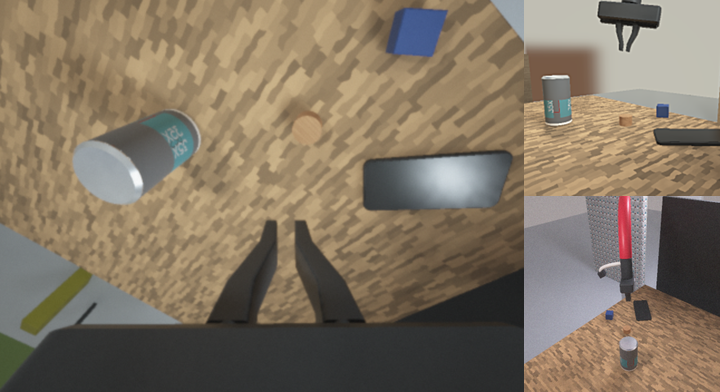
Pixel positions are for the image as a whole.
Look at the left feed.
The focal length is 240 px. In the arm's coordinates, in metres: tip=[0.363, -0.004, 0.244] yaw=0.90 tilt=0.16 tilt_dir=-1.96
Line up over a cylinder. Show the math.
Cylinder: at (306, 127)
Going straight down, the gripper lands at: (306, 139)
Error right in the picture ≈ -0.001 m
Error up in the picture ≈ 0.014 m
Picture right, in the arm's axes = (cos(yaw), sin(yaw)) = (cos(0.90), sin(0.90)) = (0.622, 0.783)
Picture up, in the arm's axes = (-sin(yaw), cos(yaw)) = (-0.783, 0.622)
Move = error right * picture right + error up * picture up = -0.001 * (0.622, 0.783) + 0.014 * (-0.783, 0.622) = (-0.012, 0.008) m
New position = tip + move = (0.363, -0.004) + (-0.012, 0.008) = (0.351, 0.004) m
Distance to move = sqrt((-0.012)^2 + 0.008^2) = 0.014 m
Already lined up (within 0.02 m)? 0.014 < 0.02, so yes
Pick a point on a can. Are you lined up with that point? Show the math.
Can: at (135, 156)
Going straight down, the gripper lands at: (306, 139)
Error right in the picture ≈ -0.145 m
Error up in the picture ≈ 0.010 m (measured parallel to the ground, though from here the point appears below the landing spot)
Picture right, in the arm's axes = (cos(yaw), sin(yaw)) = (cos(0.90), sin(0.90)) = (0.622, 0.783)
Picture up, in the arm's axes = (-sin(yaw), cos(yaw)) = (-0.783, 0.622)
Move = error right * picture right + error up * picture up = -0.145 * (0.622, 0.783) + 0.010 * (-0.783, 0.622) = (-0.098, -0.107) m
New position = tip + move = (0.363, -0.004) + (-0.098, -0.107) = (0.265, -0.111) m
Distance to move = sqrt((-0.098)^2 + (-0.107)^2) = 0.145 m
Lined up (within 0.02 m)? 0.145 >= 0.02, so no
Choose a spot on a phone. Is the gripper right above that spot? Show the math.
Phone: at (435, 181)
Going straight down, the gripper lands at: (306, 139)
Error right in the picture ≈ 0.155 m
Error up in the picture ≈ -0.053 m
Picture right, in the arm's axes = (cos(yaw), sin(yaw)) = (cos(0.90), sin(0.90)) = (0.622, 0.783)
Picture up, in the arm's axes = (-sin(yaw), cos(yaw)) = (-0.783, 0.622)
Move = error right * picture right + error up * picture up = 0.155 * (0.622, 0.783) + (-0.053) * (-0.783, 0.622) = (0.138, 0.088) m
New position = tip + move = (0.363, -0.004) + (0.138, 0.088) = (0.501, 0.084) m
Distance to move = sqrt(0.138^2 + 0.088^2) = 0.164 m
Lined up (within 0.02 m)? 0.164 >= 0.02, so no
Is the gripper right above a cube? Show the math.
Cube: at (415, 31)
Going straight down, the gripper lands at: (306, 139)
Error right in the picture ≈ 0.088 m
Error up in the picture ≈ 0.101 m
Picture right, in the arm's axes = (cos(yaw), sin(yaw)) = (cos(0.90), sin(0.90)) = (0.622, 0.783)
Picture up, in the arm's axes = (-sin(yaw), cos(yaw)) = (-0.783, 0.622)
Move = error right * picture right + error up * picture up = 0.088 * (0.622, 0.783) + 0.101 * (-0.783, 0.622) = (-0.024, 0.132) m
New position = tip + move = (0.363, -0.004) + (-0.024, 0.132) = (0.339, 0.128) m
Distance to move = sqrt((-0.024)^2 + 0.132^2) = 0.134 m
Lined up (within 0.02 m)? 0.134 >= 0.02, so no
